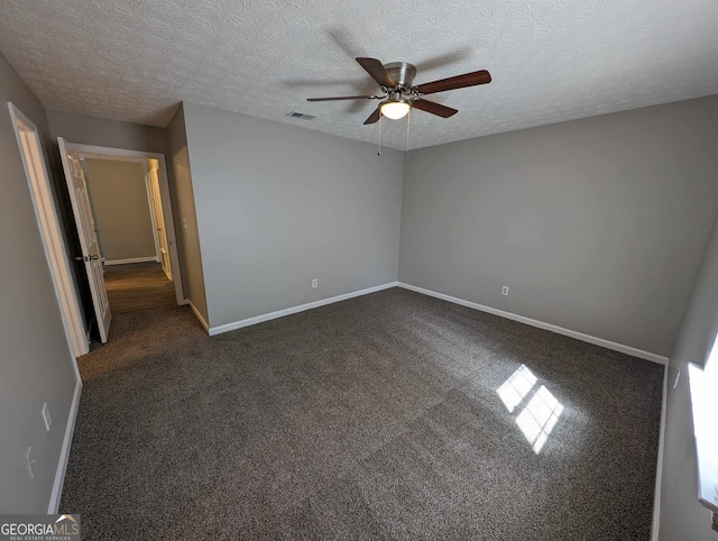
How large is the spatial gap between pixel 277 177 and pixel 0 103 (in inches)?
81.7

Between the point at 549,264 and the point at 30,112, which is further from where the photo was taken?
the point at 549,264

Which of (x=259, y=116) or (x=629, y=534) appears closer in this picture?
(x=629, y=534)

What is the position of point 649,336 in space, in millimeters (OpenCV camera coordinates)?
(2900, 656, 2801)

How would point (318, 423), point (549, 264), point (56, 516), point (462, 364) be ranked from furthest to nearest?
point (549, 264)
point (462, 364)
point (318, 423)
point (56, 516)

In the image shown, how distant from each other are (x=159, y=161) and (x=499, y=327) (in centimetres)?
486

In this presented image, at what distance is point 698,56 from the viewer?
1.72 meters

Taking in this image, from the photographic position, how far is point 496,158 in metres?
3.63

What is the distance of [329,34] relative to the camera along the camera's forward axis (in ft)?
5.14

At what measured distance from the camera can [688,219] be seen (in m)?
2.50

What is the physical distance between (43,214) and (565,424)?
4436 mm

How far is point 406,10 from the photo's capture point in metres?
1.38

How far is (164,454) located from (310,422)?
888 millimetres

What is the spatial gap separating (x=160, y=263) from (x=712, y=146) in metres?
8.71

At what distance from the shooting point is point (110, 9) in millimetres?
1379

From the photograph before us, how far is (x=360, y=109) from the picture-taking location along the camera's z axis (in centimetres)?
274

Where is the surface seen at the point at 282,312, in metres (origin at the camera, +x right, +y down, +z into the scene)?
(-1.04, 0.57, 3.79)

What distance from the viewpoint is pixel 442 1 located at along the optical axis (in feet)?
4.30

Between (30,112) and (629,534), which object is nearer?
(629,534)

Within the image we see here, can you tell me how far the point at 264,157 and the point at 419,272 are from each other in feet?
9.88

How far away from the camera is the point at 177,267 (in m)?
4.00

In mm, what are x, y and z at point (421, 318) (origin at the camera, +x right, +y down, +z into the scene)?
(849, 650, 3818)

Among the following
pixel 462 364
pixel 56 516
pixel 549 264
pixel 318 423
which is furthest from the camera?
pixel 549 264
